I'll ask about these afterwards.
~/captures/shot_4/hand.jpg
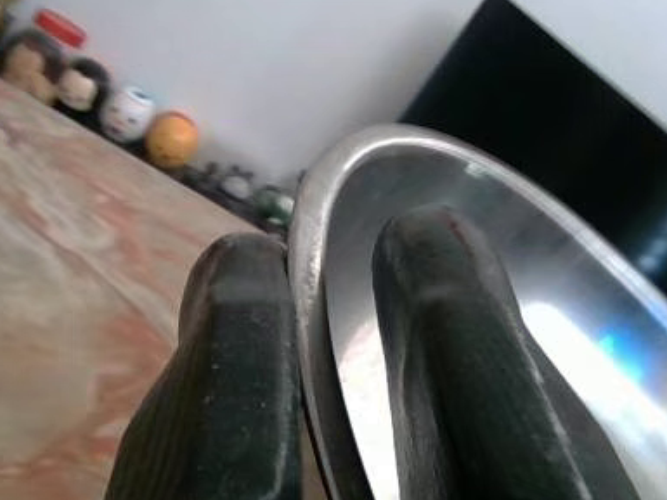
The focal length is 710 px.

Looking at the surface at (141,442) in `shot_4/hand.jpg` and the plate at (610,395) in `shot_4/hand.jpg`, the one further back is the plate at (610,395) in `shot_4/hand.jpg`.
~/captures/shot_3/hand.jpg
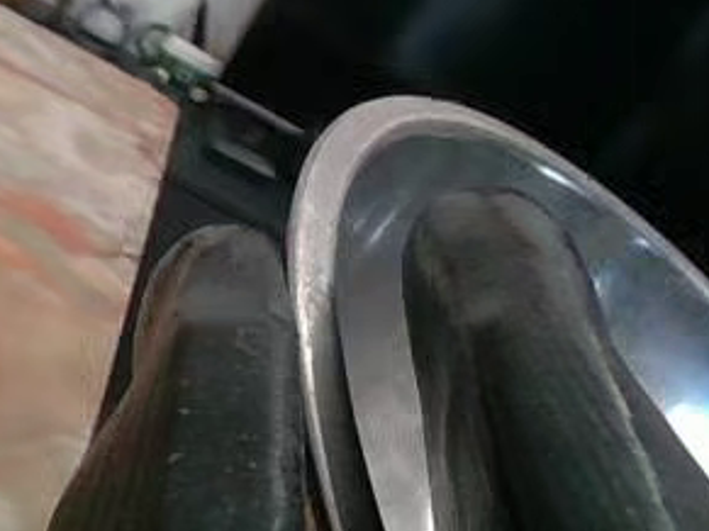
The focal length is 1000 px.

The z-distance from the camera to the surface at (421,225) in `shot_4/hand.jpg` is 98 millimeters.
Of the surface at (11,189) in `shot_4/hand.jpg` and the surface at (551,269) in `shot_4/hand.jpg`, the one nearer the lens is the surface at (551,269) in `shot_4/hand.jpg`.
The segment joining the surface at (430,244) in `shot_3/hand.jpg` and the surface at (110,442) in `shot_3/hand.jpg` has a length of 42 millimeters.
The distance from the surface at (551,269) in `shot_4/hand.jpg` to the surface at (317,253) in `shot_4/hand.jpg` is 131 millimeters.
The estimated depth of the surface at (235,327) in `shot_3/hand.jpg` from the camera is 78 millimeters.
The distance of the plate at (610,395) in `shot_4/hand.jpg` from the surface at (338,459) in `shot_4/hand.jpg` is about 168 millimeters.
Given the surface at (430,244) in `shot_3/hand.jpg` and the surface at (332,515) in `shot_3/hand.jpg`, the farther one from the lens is the surface at (430,244) in `shot_3/hand.jpg`.
